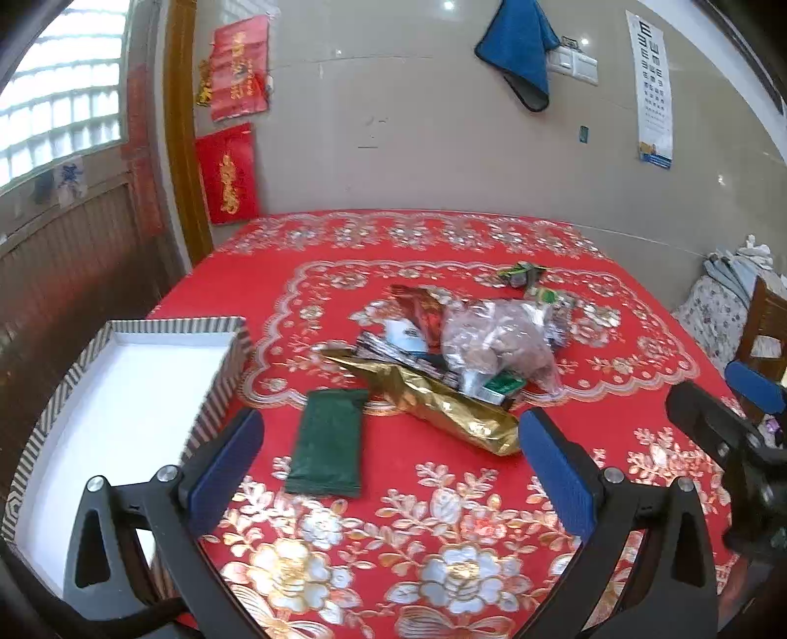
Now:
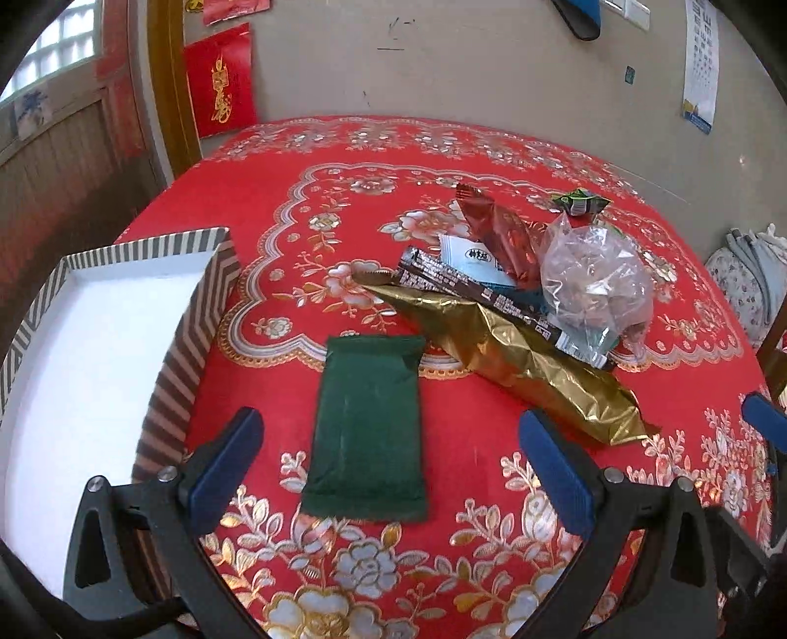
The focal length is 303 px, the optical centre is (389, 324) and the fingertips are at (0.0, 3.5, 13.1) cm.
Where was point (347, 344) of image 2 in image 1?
[318, 394]
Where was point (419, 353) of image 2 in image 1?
[365, 399]
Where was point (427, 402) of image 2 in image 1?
[368, 429]
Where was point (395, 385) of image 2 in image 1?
[345, 417]
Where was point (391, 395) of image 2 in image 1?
[342, 423]
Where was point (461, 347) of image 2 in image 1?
[392, 395]
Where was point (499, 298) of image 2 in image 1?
[420, 361]
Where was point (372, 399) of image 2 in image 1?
[331, 426]
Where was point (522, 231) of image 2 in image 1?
[439, 313]
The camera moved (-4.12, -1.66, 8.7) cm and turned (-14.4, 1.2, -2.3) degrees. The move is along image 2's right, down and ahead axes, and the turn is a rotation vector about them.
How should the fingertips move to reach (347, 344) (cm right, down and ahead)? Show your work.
Same point in image 1: (318, 394)
Lens distortion: too large to triangulate
Depth ~ 15.3 cm
Right of the camera = (x - centre x) * depth / focal length = (347 - 389) * 15.3 / 303 = -2.1 cm
Down from the camera = (y - centre y) * depth / focal length = (344 - 324) * 15.3 / 303 = 1.0 cm
Offset = (right, down, depth) - fingertips = (-2.1, 1.0, 15.3) - (0.0, 3.5, 13.1) = (-2.1, -2.5, 2.2) cm
Between the fingers? no
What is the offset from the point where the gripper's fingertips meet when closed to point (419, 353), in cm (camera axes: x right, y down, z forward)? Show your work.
Same point in image 1: (365, 399)
Lens distortion: small
Without the rotation = (365, 399) rotated by (14.4, -1.2, 2.3) degrees = (358, 320)
Parallax in x = 358 - 419 = -61 px
Pixels from centre = 358 - 389 = -31 px
Depth = (focal length * move right - pixels from centre * move ahead) / parallax = (303 * (-4.12) - (-31) * 8.7) / (-61) = (-1248.36 - (-269.7)) / (-61) = -978.66 / (-61) = 16.0 cm
Right of the camera = (x - centre x) * depth / focal length = (419 - 389) * 16.0 / 303 = 1.6 cm
Down from the camera = (y - centre y) * depth / focal length = (353 - 324) * 16.0 / 303 = 1.5 cm
Offset = (right, down, depth) - fingertips = (1.6, 1.5, 16.0) - (0.0, 3.5, 13.1) = (1.6, -2.0, 2.9) cm
Between the fingers? no
